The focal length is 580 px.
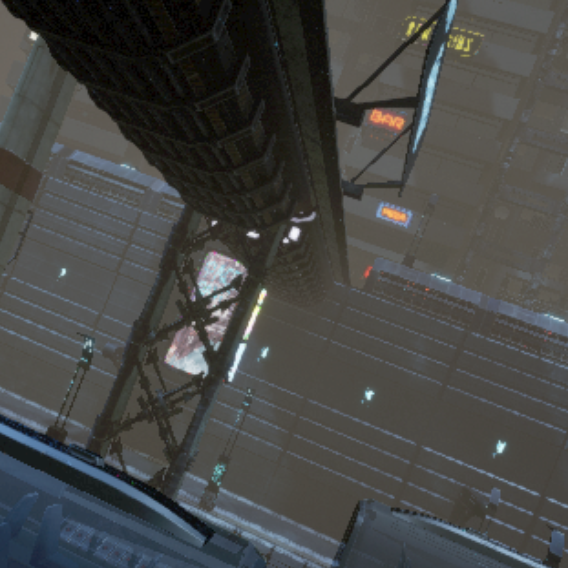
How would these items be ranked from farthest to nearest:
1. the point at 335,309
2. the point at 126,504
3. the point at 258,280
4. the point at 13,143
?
the point at 335,309 > the point at 13,143 > the point at 258,280 > the point at 126,504

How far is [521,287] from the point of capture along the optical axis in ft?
138

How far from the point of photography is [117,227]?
32.1 metres

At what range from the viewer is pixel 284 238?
18.8 metres

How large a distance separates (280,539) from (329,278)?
11.9 m

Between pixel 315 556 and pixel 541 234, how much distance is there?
97.1 feet

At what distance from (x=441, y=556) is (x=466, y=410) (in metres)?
6.99

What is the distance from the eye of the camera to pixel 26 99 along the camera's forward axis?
64.6 ft

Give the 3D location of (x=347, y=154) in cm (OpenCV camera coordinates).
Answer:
(454, -910, 4450)

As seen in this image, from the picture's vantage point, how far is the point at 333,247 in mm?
23604

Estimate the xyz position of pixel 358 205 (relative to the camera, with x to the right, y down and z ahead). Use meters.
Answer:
(4.93, -4.97, 40.55)

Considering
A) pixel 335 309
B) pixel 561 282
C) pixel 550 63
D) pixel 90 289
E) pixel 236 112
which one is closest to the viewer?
pixel 236 112

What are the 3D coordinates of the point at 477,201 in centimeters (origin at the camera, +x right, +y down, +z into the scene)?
(1244, -501, 3958)

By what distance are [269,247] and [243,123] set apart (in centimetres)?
666

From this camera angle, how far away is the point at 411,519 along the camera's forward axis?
39.8ft

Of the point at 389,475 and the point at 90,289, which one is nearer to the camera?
the point at 389,475

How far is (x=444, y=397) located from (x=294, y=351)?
25.1 ft

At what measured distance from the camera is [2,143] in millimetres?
19435

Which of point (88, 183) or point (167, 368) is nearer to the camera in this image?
point (167, 368)

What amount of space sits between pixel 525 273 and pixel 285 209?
30.6 meters

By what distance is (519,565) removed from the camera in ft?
38.4

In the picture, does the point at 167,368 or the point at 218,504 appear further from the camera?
the point at 167,368

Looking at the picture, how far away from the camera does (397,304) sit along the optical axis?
29.8m
